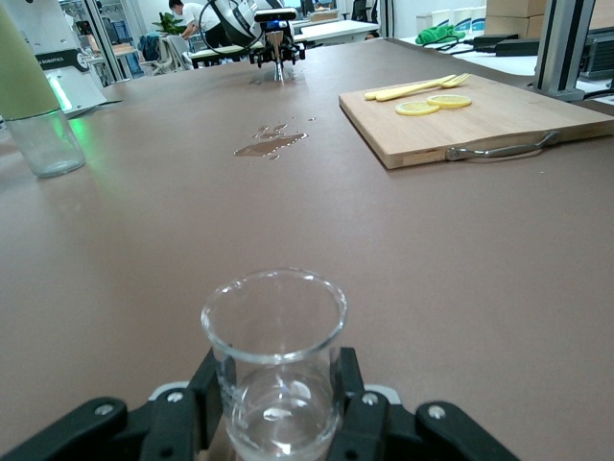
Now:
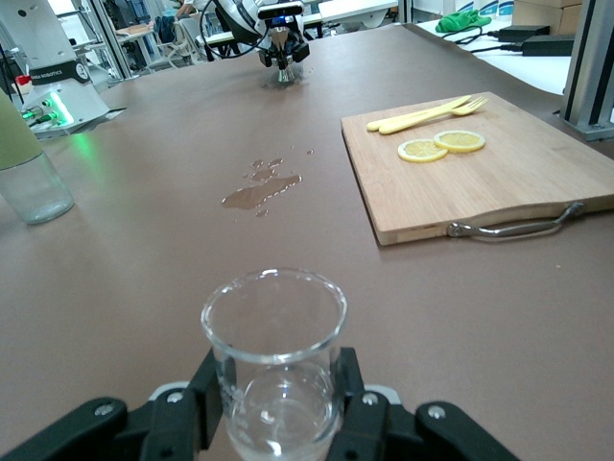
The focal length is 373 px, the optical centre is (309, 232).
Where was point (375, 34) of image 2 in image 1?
[360, 45]
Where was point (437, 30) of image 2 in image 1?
[417, 42]
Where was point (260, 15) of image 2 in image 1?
[256, 18]
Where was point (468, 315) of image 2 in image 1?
[470, 203]
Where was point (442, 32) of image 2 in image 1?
[422, 43]
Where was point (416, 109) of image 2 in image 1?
[407, 85]
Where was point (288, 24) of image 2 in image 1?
[281, 28]
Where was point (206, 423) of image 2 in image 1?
on the gripper
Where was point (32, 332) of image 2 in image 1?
[63, 243]
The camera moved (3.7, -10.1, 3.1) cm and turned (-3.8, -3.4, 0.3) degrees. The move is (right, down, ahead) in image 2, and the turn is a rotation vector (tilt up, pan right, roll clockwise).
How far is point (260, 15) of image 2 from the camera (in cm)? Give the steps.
Match in image 1: (256, 18)
Lens distortion: small
Corrected for the turn = (256, 18) rotated by (3.8, 3.4, -0.3) degrees = (275, -14)
Shift in y = -14 - 15 = -29 px
Pixels from centre = -14 - 232 = -246 px
Depth = (focal length * move down - pixels from centre * move ahead) / shift = (373 * (-10.1) - (-246) * 3.1) / (-29) = (-3767.3 - (-762.6)) / (-29) = -3004.7 / (-29) = 103.6 cm
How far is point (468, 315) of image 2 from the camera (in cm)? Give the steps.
Match in image 1: (470, 203)
Lens distortion: small
Corrected for the turn = (470, 203) rotated by (3.8, 3.4, -0.3) degrees = (498, 176)
Shift in y = 176 - 315 = -139 px
Pixels from centre = 176 - 232 = -56 px
Depth = (focal length * move down - pixels from centre * move ahead) / shift = (373 * (-10.1) - (-56) * 3.1) / (-139) = (-3767.3 - (-173.6)) / (-139) = -3593.7 / (-139) = 25.9 cm
